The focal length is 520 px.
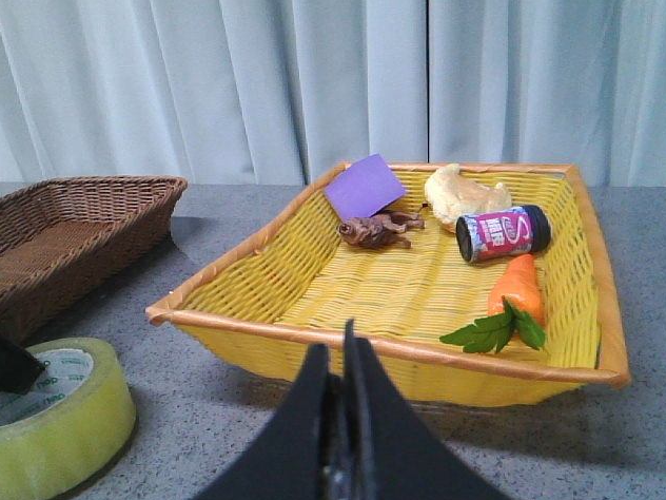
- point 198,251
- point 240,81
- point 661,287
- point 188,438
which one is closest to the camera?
point 188,438

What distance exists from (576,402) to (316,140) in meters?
0.54

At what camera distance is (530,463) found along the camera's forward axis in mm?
316

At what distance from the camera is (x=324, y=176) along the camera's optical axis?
0.62 m

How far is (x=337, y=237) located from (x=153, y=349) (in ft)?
0.76

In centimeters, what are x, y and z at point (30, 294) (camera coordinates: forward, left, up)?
(45.5, 26.3, -3.9)

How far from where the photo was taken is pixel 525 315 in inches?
13.96

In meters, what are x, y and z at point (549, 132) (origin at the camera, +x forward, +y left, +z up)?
(0.698, -0.290, 0.157)

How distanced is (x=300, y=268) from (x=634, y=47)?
19.45 inches

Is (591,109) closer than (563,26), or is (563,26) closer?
(563,26)

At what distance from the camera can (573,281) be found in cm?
39.8

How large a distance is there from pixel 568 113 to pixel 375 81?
258 millimetres

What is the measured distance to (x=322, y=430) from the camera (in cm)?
8.1

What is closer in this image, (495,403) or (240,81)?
(495,403)

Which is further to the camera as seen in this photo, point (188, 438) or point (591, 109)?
point (591, 109)

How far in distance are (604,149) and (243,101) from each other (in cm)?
51.0

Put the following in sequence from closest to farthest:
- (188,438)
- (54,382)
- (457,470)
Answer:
(457,470), (188,438), (54,382)

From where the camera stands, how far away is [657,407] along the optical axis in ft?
1.14

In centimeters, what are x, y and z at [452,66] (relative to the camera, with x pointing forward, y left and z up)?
(68.4, -15.8, 24.1)

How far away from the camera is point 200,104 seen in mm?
807

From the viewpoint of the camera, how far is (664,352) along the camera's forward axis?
395mm

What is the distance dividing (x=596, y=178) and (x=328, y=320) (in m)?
0.48

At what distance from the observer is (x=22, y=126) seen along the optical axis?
36.41 inches
